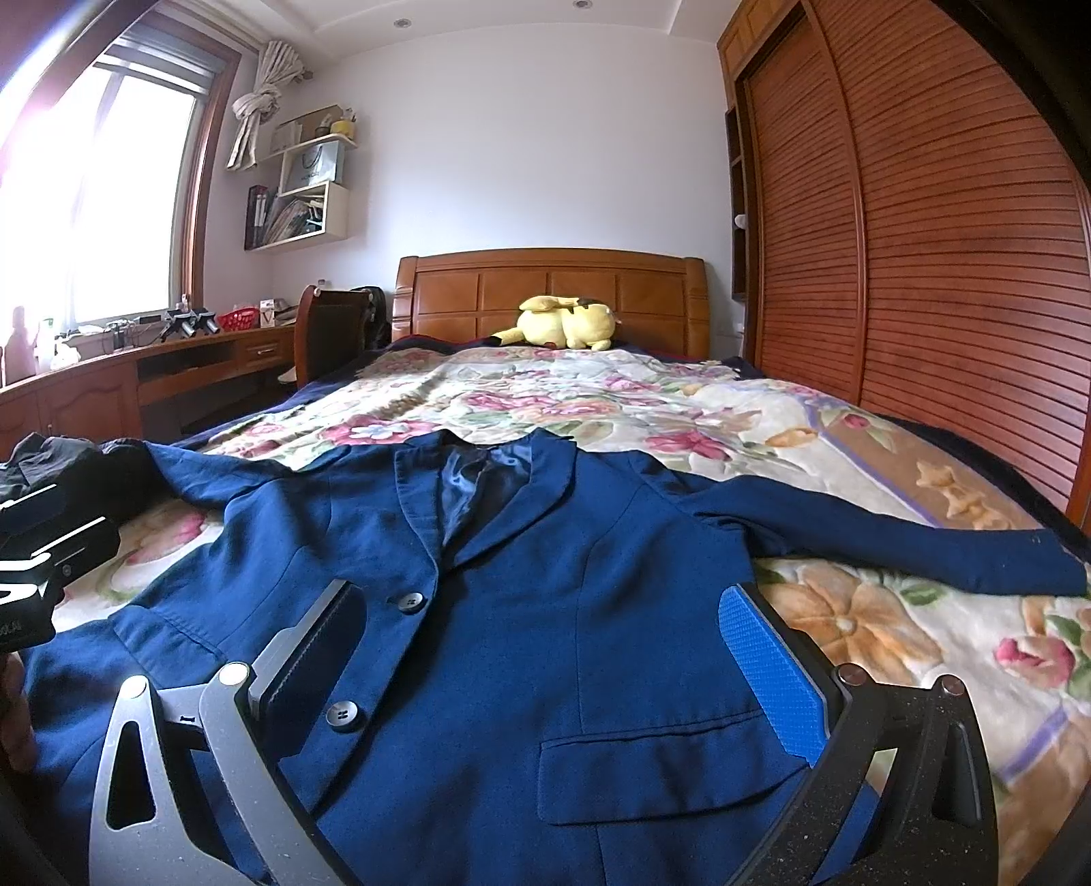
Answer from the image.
1. What's the biggest dimension of the yellow plush toy in cm?
It comes to about 37.4 cm.
2. Could you estimate how far the navy blue jacket is from the camera in cm?
The navy blue jacket sits about 19.2 cm away.
3. Which has the larger depth value, the wooden headboard at (x=460, y=296) or the flowered bedspread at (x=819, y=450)?
Probably the wooden headboard.
4. Depth of the yellow plush toy from the viewer in cm?
Roughly 158.2 cm.
